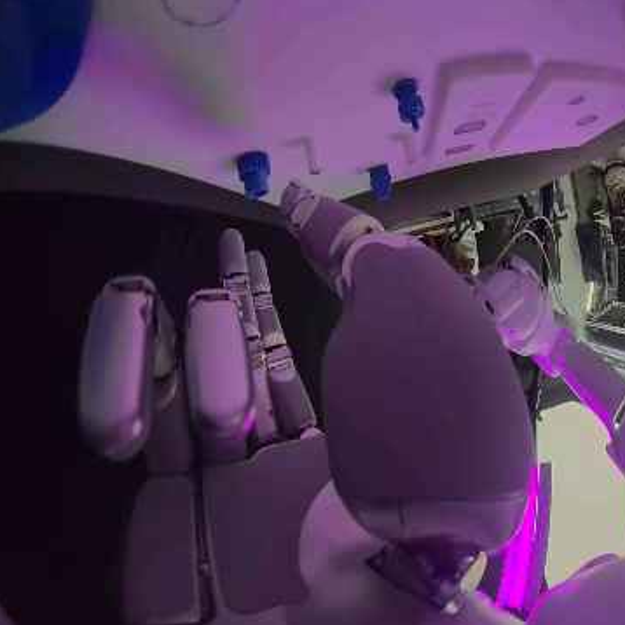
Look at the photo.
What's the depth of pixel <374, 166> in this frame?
0.201 meters.
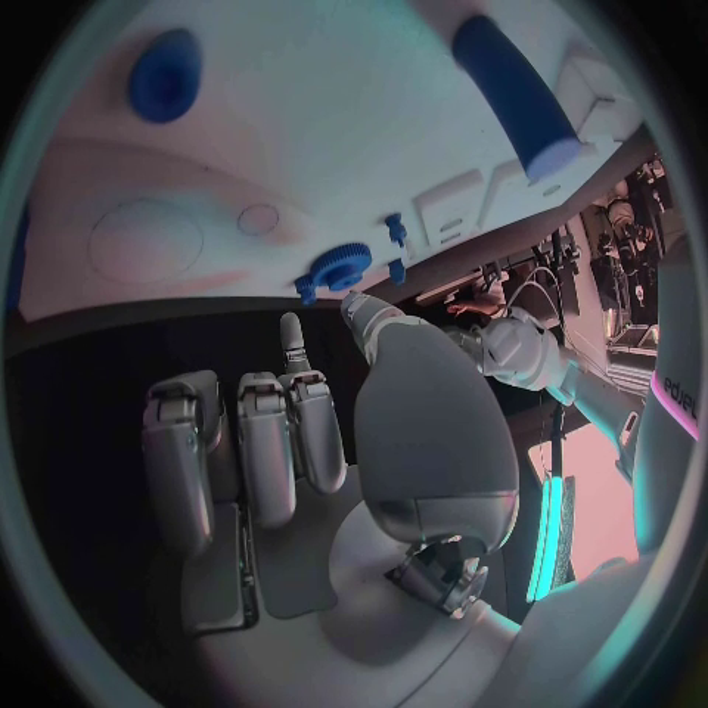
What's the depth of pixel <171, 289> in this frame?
0.109 meters.
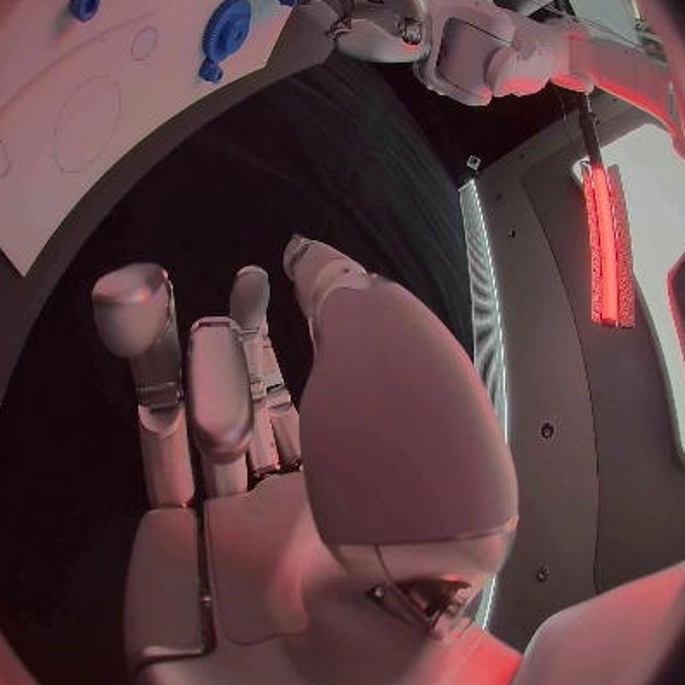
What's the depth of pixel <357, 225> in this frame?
0.912 meters.
